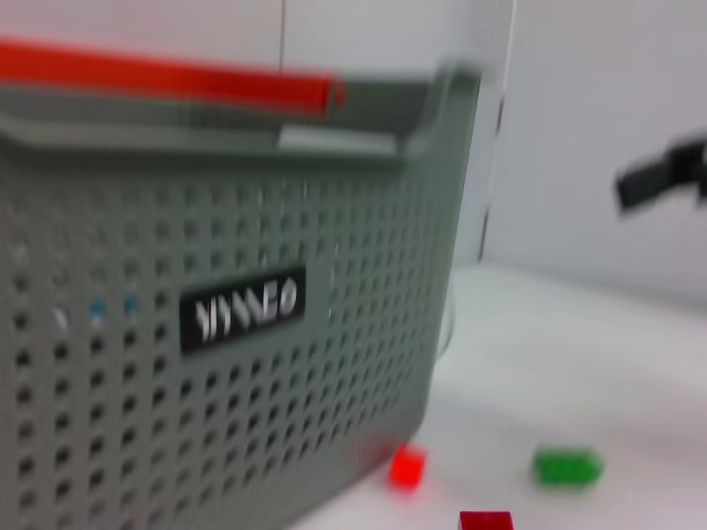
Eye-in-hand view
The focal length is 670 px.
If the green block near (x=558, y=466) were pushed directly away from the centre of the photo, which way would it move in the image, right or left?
right

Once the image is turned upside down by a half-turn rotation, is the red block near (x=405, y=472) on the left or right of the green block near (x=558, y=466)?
right

